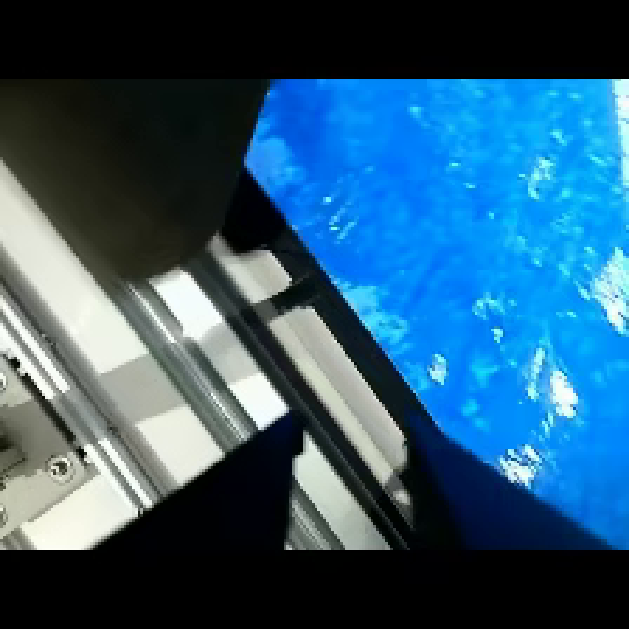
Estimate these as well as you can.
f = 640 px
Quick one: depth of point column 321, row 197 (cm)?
35.8 cm.

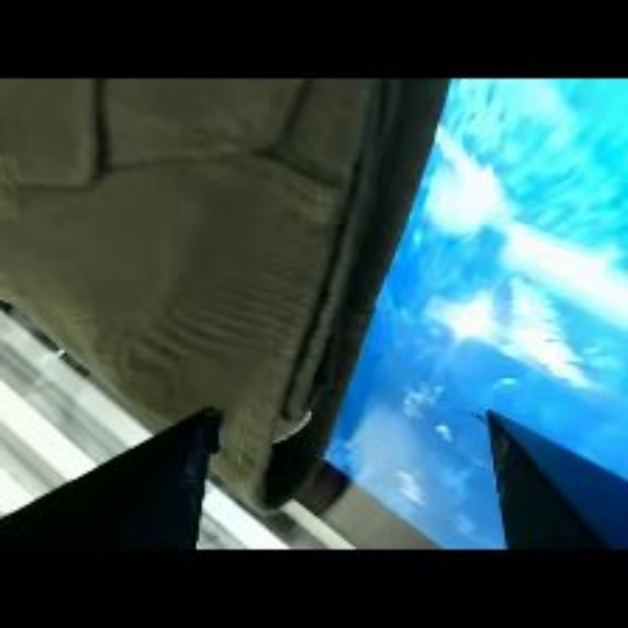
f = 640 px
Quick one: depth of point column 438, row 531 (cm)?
26.1 cm.

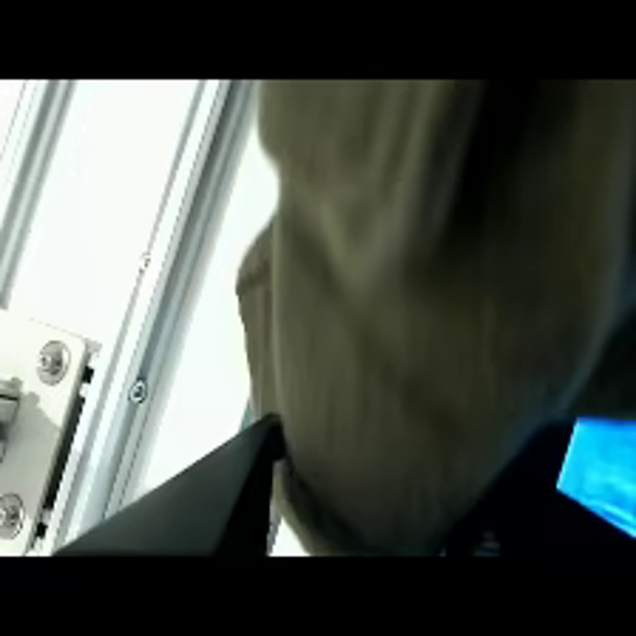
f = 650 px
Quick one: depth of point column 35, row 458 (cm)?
30.1 cm.

